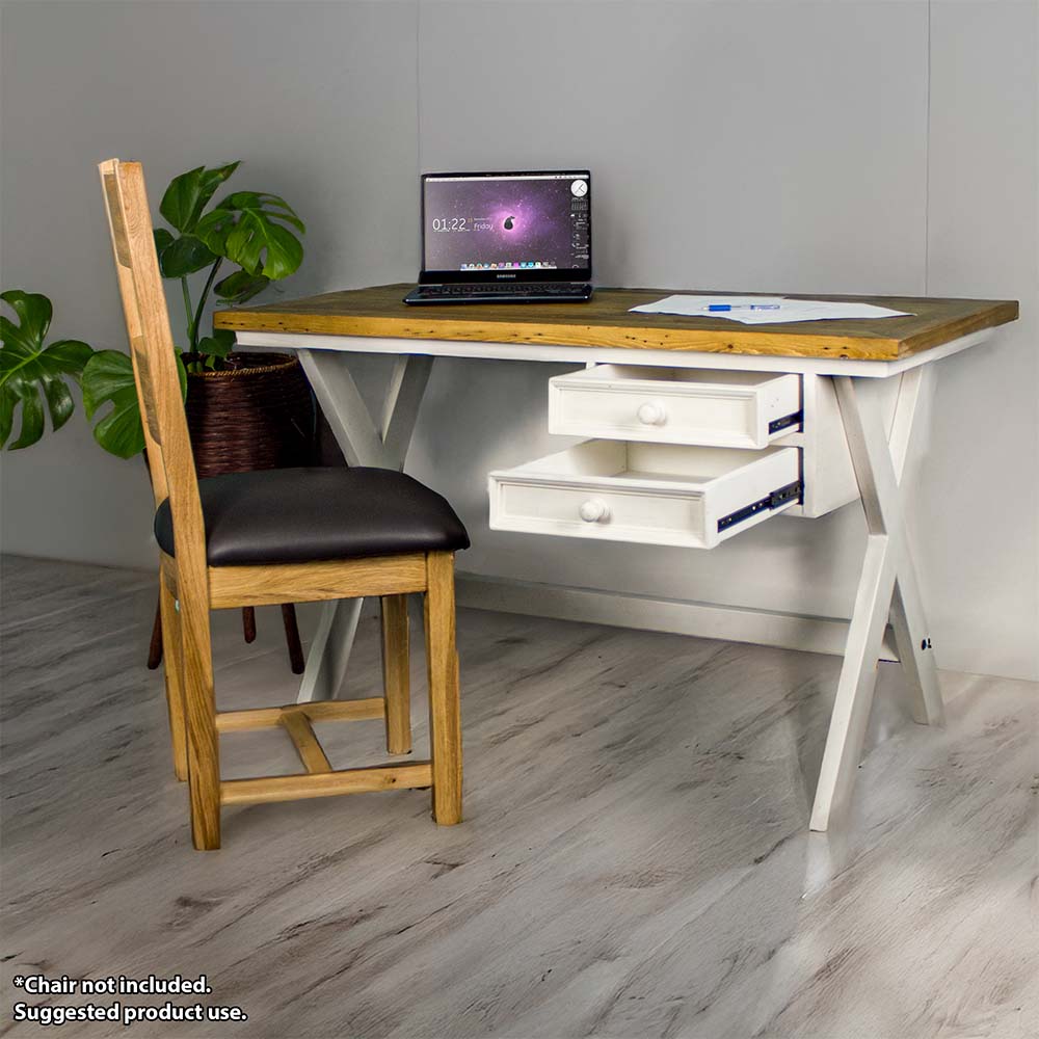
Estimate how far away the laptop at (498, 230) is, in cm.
272.1
